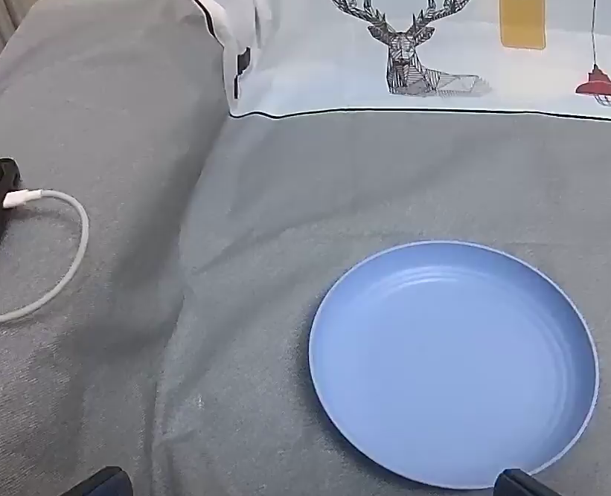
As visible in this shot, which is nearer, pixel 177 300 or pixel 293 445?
pixel 293 445

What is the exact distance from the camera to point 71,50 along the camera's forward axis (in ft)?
1.378

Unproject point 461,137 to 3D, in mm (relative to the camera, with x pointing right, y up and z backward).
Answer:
(161, 119, -561)

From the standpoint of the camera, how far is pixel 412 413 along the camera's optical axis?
0.345 m

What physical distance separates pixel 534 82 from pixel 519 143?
142 millimetres

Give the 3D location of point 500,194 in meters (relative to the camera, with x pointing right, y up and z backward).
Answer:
(0.180, 0.054, -0.495)

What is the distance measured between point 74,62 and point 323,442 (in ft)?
1.138

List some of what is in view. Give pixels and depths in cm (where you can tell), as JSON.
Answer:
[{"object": "white charging cable", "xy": [82, 241]}, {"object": "empty light-blue plate", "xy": [452, 364], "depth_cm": 36.9}]

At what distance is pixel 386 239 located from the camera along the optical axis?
460mm

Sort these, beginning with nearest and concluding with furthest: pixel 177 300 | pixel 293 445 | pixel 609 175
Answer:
pixel 293 445, pixel 177 300, pixel 609 175

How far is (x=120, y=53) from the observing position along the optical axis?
42.0cm

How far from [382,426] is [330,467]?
0.140 ft

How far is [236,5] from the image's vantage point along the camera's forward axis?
59.8 cm

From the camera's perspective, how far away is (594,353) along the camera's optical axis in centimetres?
34.1

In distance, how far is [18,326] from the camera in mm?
247

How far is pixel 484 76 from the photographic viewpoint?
2.104ft

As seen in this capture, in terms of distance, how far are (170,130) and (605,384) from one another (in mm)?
371
